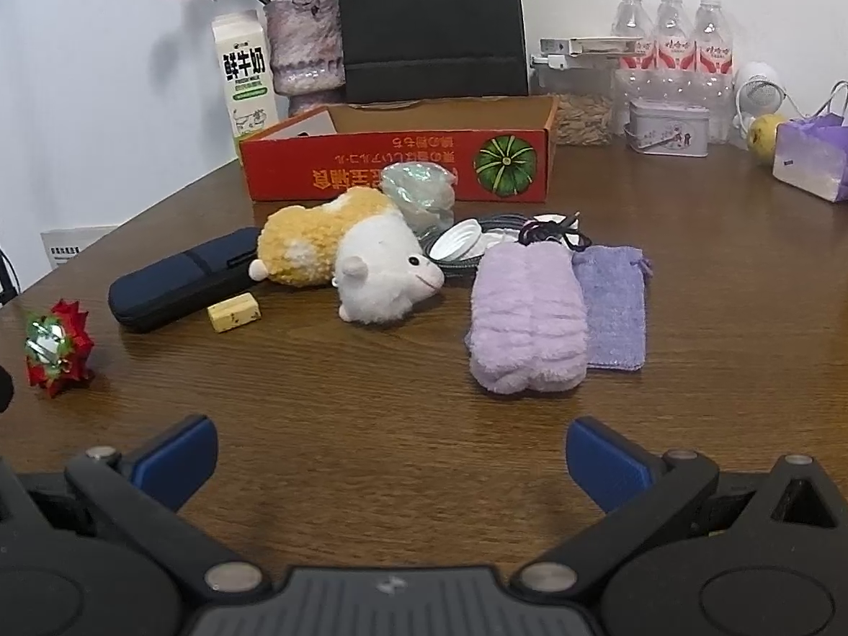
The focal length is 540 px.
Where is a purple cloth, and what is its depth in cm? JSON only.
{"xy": [612, 308], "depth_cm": 29.5}
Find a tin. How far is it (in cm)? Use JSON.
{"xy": [670, 124], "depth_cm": 59.3}
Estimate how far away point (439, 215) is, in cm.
42.2
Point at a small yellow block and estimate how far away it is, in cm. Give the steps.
Pixel: (234, 313)
Edges: (209, 321), (258, 304)
Span in pixels = sqrt((258 - 209)^2 + (321 - 304)^2) = 52 px
True span: about 3.4 cm
Distance = focal length * true span / span in pixels = 540 * 3.4 / 52 = 35.3 cm
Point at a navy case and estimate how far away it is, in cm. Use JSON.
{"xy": [184, 279], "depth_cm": 35.5}
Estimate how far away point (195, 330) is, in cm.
34.0
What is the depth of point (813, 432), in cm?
18.8
